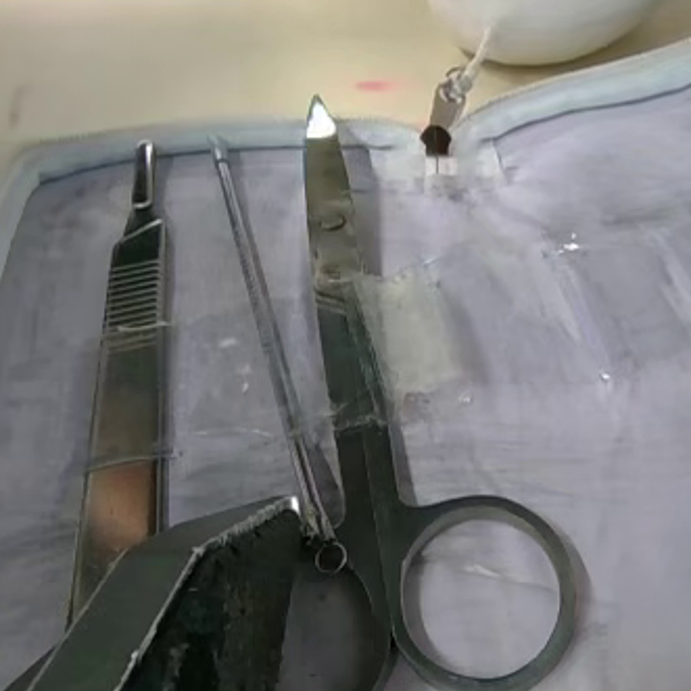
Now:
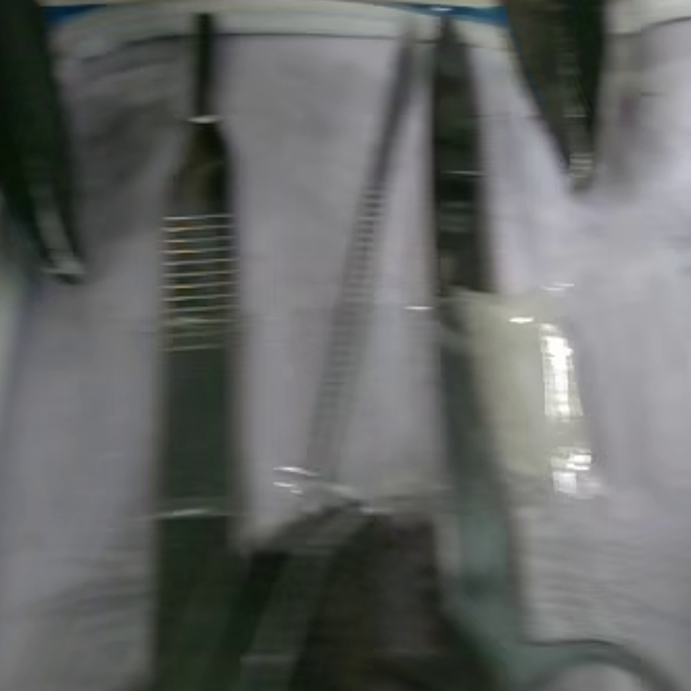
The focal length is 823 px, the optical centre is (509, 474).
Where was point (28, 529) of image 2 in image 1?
out of view
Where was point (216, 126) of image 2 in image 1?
[150, 208]
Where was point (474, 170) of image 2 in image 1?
[365, 217]
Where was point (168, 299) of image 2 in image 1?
[109, 320]
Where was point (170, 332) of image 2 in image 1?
[109, 342]
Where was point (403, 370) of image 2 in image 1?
[306, 344]
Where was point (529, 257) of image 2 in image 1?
[411, 265]
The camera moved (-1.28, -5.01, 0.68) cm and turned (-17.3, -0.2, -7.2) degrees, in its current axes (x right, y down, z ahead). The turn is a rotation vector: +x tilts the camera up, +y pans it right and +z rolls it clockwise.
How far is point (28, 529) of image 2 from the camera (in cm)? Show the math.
Match in image 1: out of view, so can't triangulate
Estimated depth ~ 10.5 cm
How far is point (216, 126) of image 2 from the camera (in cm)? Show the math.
Match in image 1: (150, 208)
Lens distortion: small
Without the rotation = (150, 208) rotated by (17.3, 0.2, 7.2) degrees = (151, -160)
Disparity in y = -160 - 126 = -286 px
Pixels from centre = -160 - 474 = -634 px
Depth = (focal length * move down - pixels from centre * move ahead) / disparity = (823 * (-5.01) - (-634) * 0.68) / (-286) = (-4123.23 - (-431.12)) / (-286) = -3692.11 / (-286) = 12.9 cm
